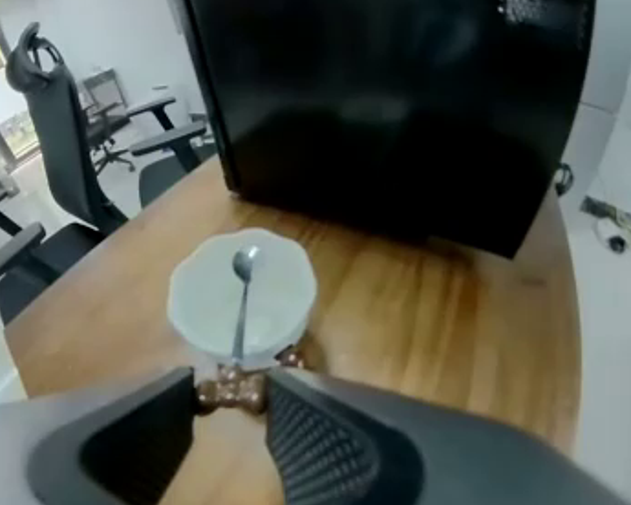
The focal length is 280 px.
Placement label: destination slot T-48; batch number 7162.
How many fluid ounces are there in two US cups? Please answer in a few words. 16 US fluid ounces
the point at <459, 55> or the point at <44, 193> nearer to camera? The point at <459, 55>
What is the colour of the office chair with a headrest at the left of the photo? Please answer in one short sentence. The office chair is black.
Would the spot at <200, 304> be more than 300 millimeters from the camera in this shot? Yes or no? No
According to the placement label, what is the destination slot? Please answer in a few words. Slot T-48
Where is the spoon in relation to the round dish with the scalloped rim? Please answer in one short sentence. The spoon is resting on the round dish.
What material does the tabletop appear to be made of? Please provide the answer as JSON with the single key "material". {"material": "wood"}
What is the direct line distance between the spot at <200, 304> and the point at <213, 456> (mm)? 121 millimeters
